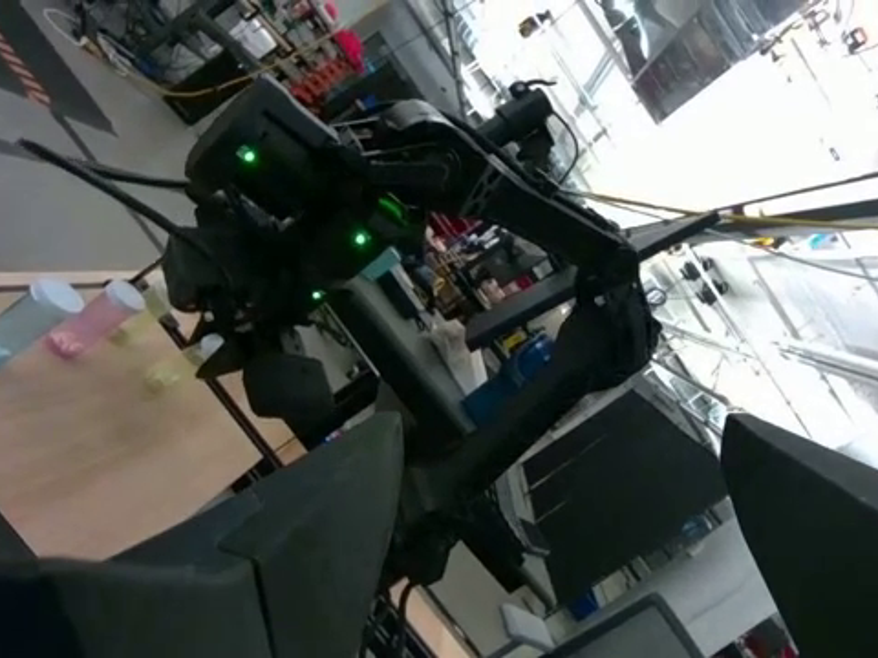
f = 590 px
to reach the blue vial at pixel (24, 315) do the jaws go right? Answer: no
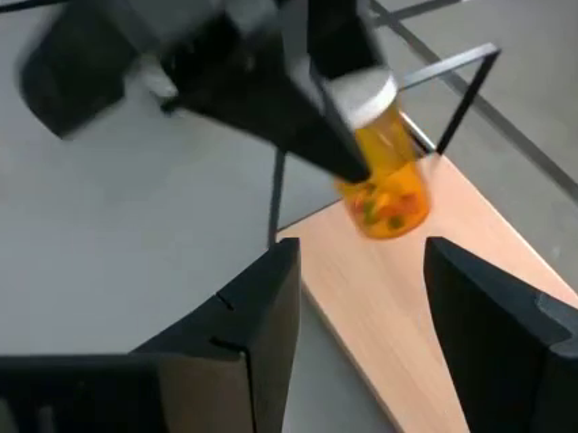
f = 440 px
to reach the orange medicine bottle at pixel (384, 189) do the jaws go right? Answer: yes
